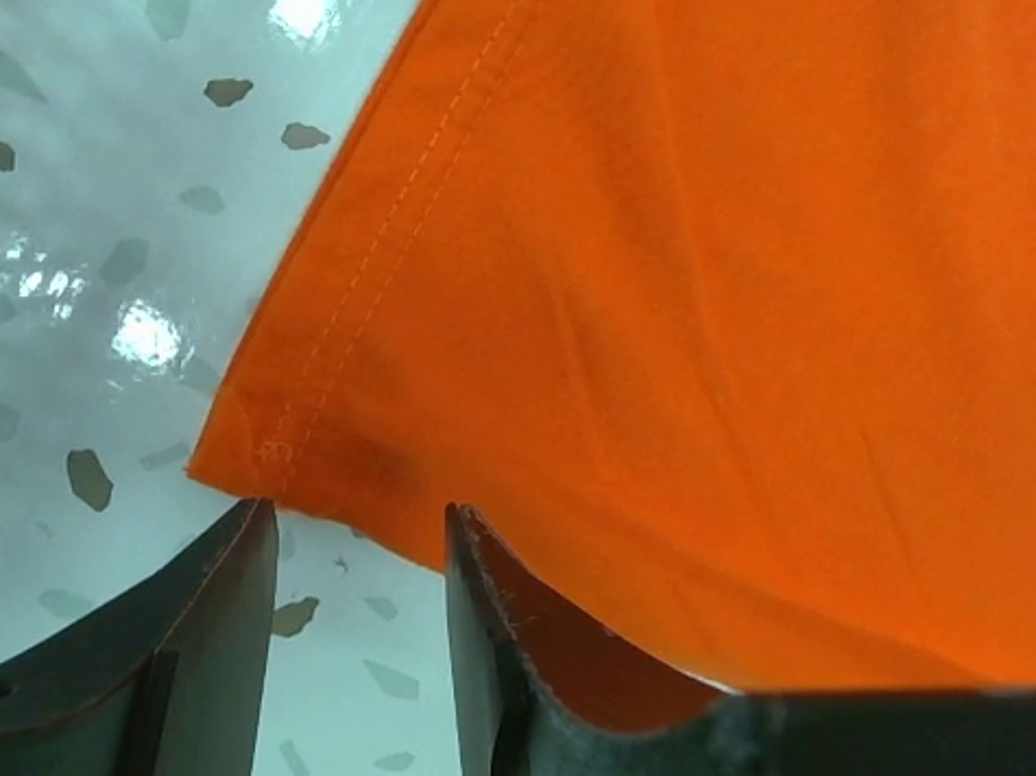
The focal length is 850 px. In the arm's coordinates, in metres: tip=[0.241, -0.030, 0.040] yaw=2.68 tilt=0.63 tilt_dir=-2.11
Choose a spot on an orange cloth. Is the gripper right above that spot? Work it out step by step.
Orange cloth: at (683, 267)
Spot straight below the gripper: (355, 468)
Gap right in the image ~ 0.067 m
Gap up in the image ~ 0.041 m
Image right, in the arm's axes = (cos(yaw), sin(yaw)) = (cos(2.68), sin(2.68)) = (-0.895, 0.445)
Image up, in the arm's axes = (-sin(yaw), cos(yaw)) = (-0.445, -0.895)
Move = gap right * image right + gap up * image up = 0.067 * (-0.895, 0.445) + 0.041 * (-0.445, -0.895) = (-0.078, -0.007) m
New position = tip + move = (0.241, -0.030) + (-0.078, -0.007) = (0.163, -0.037) m
Distance to move = sqrt((-0.078)**2 + (-0.007)**2) = 0.078 m
Lined up (within 0.02 m)? 0.078 >= 0.02, so no
